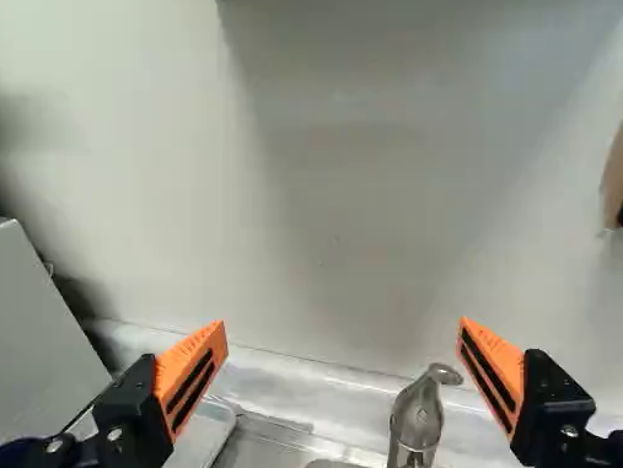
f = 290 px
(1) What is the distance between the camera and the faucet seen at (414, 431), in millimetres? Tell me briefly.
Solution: In camera coordinates, the faucet seen at (414, 431) has a depth of 235 mm.
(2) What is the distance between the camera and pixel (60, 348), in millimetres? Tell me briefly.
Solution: In camera coordinates, pixel (60, 348) has a depth of 417 mm.
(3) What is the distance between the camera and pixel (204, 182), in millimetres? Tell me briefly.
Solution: In camera coordinates, pixel (204, 182) has a depth of 344 mm.
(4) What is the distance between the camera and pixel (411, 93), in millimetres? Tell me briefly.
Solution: In camera coordinates, pixel (411, 93) has a depth of 239 mm.
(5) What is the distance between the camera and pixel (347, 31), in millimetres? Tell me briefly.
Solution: In camera coordinates, pixel (347, 31) has a depth of 238 mm.
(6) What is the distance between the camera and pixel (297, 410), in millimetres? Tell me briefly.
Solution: In camera coordinates, pixel (297, 410) has a depth of 427 mm.
